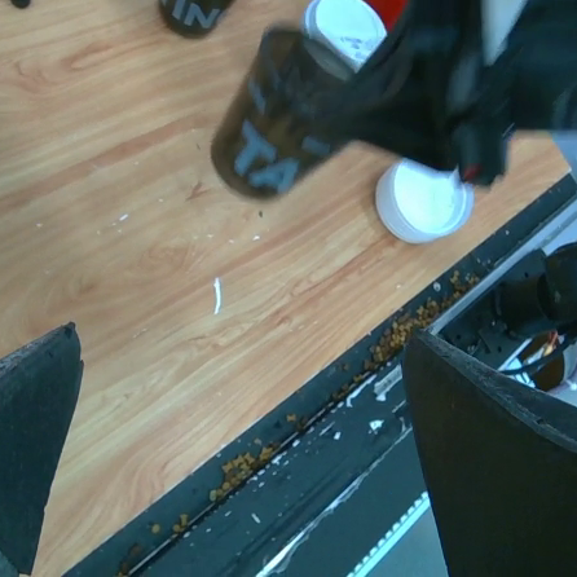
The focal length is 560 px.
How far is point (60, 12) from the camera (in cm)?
51.6
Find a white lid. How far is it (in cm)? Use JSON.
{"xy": [424, 198], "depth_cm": 57.7}
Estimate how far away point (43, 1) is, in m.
0.513
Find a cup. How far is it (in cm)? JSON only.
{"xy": [269, 146], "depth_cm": 33.4}
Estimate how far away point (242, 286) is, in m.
0.513
